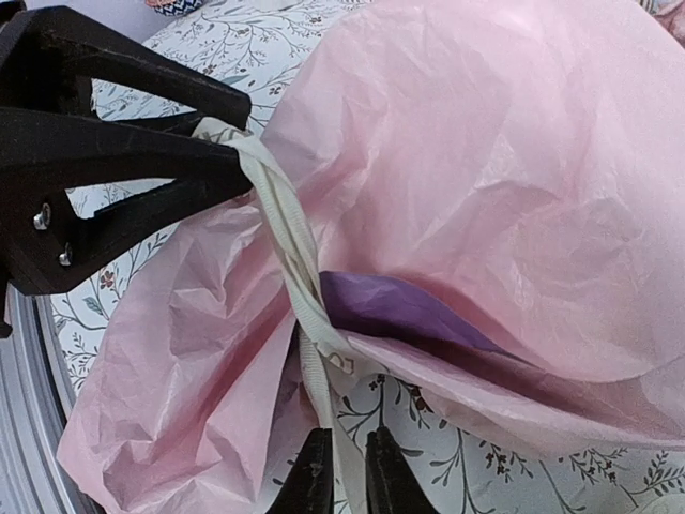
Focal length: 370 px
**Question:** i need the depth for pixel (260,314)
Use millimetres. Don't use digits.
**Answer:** one hundred twenty millimetres

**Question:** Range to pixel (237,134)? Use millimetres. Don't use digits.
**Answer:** one hundred six millimetres

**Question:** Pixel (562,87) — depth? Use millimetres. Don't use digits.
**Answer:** eighty-one millimetres

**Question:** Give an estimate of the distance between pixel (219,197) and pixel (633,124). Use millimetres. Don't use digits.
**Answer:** one hundred twenty millimetres

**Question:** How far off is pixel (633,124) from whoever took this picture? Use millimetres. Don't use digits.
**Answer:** sixty-eight millimetres

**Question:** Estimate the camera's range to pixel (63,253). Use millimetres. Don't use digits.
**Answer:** eighty-nine millimetres

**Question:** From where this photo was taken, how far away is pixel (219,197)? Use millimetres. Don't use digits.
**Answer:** one hundred eight millimetres

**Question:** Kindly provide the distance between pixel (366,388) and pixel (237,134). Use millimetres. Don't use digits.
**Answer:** one hundred twenty-seven millimetres

